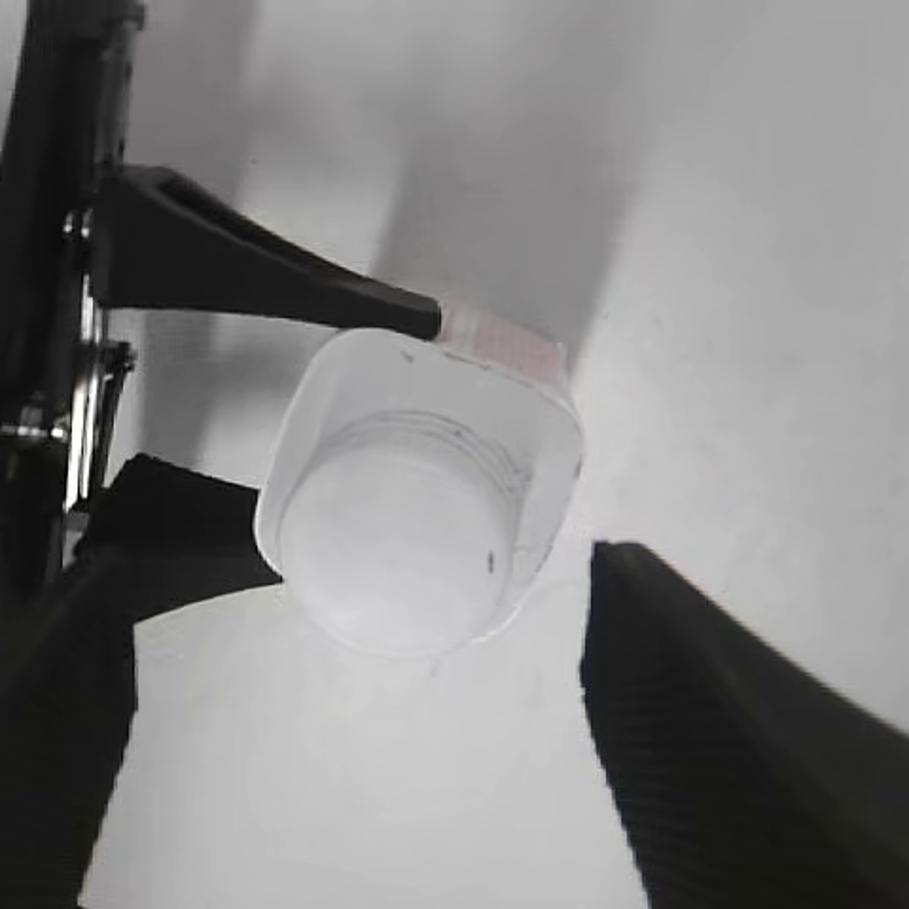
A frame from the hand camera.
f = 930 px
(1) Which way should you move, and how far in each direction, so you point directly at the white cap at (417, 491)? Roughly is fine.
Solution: 1 centimeter right and 0 centimeters up.
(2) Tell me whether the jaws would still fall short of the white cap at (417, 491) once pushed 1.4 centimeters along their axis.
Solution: Yes.
